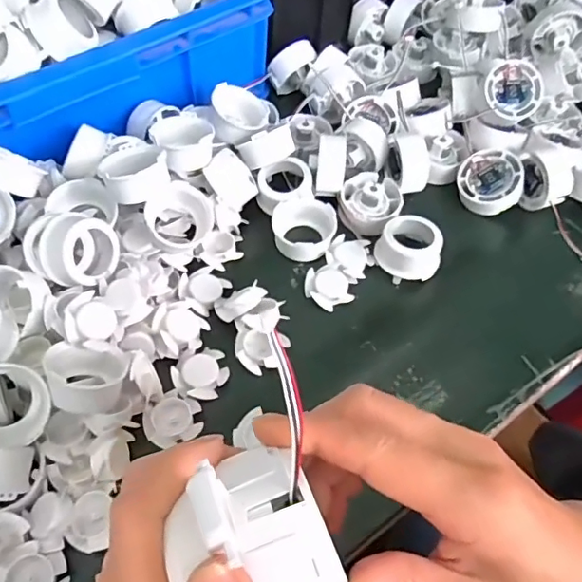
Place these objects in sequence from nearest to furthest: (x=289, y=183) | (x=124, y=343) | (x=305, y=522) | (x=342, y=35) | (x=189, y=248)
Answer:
(x=305, y=522)
(x=124, y=343)
(x=189, y=248)
(x=289, y=183)
(x=342, y=35)

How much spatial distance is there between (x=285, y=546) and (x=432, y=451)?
2.43 inches

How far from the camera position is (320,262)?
45.9cm

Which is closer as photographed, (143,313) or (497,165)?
(143,313)

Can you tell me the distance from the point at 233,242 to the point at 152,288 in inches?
3.33

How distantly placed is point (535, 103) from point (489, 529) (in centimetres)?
43.9

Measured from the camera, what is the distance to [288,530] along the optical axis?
16.8 cm

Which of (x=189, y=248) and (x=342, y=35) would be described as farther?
(x=342, y=35)

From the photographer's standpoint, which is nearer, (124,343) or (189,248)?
(124,343)

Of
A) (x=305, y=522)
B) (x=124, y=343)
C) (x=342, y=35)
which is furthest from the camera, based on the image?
(x=342, y=35)

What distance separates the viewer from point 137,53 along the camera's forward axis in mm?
440

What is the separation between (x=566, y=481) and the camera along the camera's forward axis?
0.265 metres

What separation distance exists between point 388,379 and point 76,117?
1.148ft

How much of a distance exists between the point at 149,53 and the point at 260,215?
0.544 ft

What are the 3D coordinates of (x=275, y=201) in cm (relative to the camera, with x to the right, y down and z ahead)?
(-1.4, -7.8, 46.9)

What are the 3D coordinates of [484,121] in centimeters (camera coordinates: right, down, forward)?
(18.5, -16.3, 52.6)

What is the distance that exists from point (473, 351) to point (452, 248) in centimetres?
10.8

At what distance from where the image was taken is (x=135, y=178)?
1.310 feet

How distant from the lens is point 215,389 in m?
0.395

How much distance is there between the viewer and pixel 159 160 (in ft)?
1.327

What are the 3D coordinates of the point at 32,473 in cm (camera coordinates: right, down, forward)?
(-16.4, 11.6, 33.1)

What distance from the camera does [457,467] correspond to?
0.604ft

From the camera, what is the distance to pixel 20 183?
408mm
